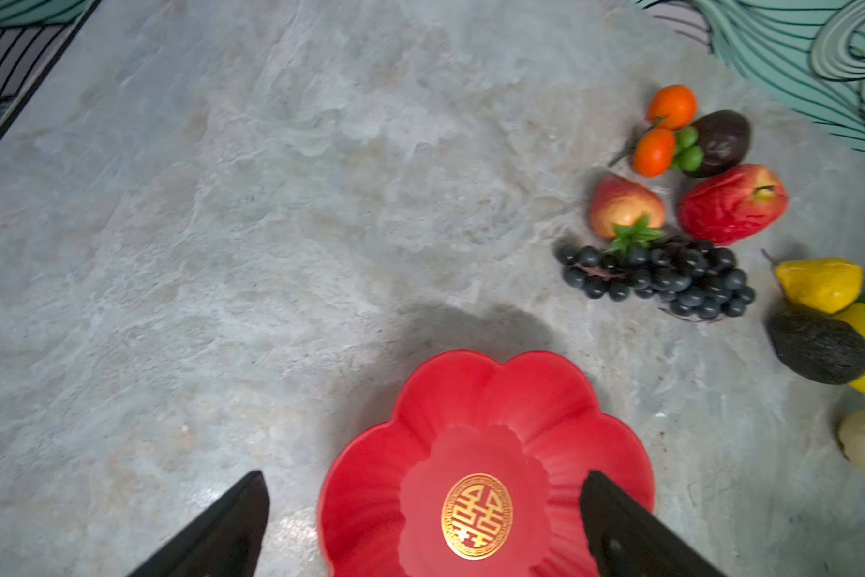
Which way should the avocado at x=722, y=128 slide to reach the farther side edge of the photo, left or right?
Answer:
left
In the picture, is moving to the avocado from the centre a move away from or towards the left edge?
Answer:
away from
